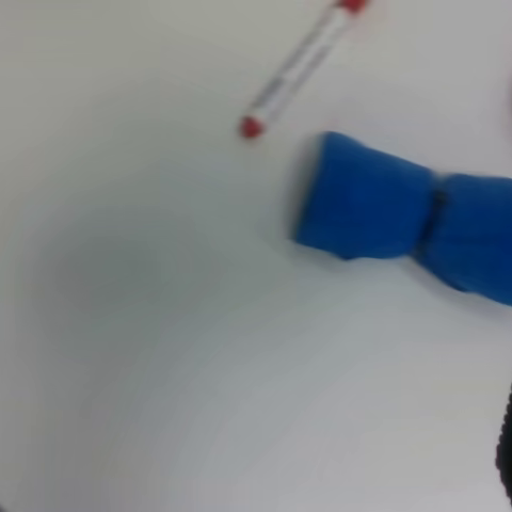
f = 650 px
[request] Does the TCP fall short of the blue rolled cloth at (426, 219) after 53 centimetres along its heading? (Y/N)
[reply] N
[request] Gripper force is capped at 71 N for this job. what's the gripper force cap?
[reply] The gripper force cap is 71 N.
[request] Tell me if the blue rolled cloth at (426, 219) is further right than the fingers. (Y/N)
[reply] Y
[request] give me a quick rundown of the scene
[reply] A blue fabric-like bundle with a dark band around it lies on a pale, plain surface, running off the right edge. A white marker with red ends is near the top. The image is blurry, and a bit of something black shows at the lower right edge.
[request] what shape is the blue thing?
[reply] It's like a bow tie, pinched in the middle and wider on either side.
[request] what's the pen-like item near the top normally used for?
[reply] Writing or drawing
